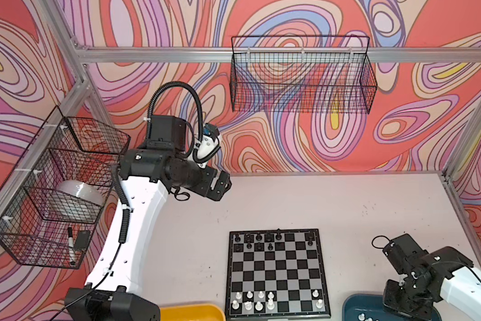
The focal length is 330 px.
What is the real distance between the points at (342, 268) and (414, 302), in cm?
32.8
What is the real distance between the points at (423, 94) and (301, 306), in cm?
75.4
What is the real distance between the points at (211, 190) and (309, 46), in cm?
52.0
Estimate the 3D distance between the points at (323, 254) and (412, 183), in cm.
52.3
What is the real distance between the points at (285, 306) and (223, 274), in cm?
20.3
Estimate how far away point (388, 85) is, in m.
1.030
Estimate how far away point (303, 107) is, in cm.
108.6
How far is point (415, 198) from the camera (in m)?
1.203
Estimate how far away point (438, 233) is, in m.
1.082
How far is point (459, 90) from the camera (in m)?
1.031
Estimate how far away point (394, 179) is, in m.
1.281
